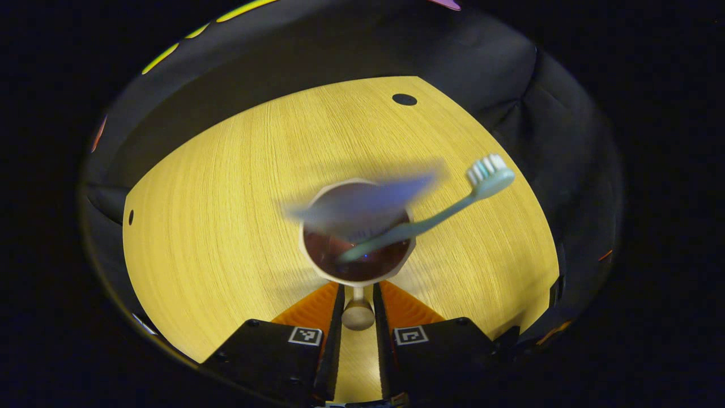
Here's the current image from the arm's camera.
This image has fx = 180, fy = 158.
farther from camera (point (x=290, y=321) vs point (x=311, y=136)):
point (x=311, y=136)
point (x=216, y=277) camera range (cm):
17.7
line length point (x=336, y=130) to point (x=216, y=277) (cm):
31.1
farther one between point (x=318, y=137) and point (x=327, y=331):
point (x=318, y=137)
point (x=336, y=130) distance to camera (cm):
26.1
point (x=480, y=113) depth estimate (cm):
33.1
